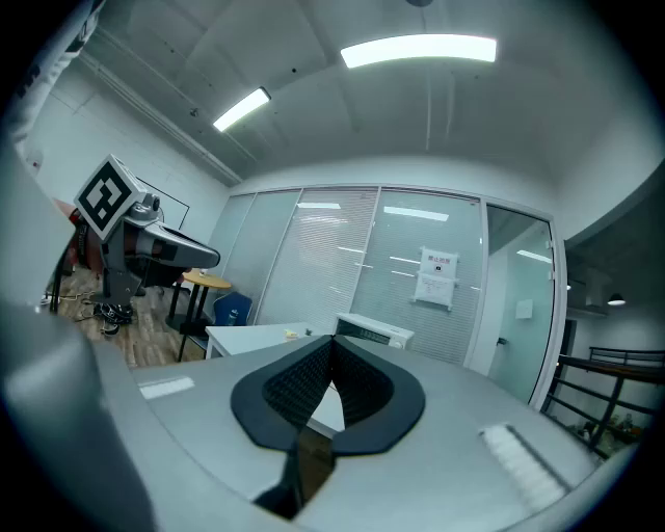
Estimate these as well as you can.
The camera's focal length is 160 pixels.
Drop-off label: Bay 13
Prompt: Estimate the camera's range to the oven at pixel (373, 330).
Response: About 72 centimeters from the camera.

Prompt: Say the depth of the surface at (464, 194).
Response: Looks like 121 centimeters.

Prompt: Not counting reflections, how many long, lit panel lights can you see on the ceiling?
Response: There are two long, lit panel lights on the ceiling.

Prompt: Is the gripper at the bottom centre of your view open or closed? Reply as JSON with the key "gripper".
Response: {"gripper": "closed"}

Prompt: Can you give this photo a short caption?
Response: A wide-angle gripper view of a room with a frosted glass partition, a white table and a second gripper device on the left.

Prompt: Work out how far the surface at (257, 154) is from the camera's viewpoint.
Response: About 296 centimeters.

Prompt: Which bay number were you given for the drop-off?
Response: The drop-off is at bay 13.

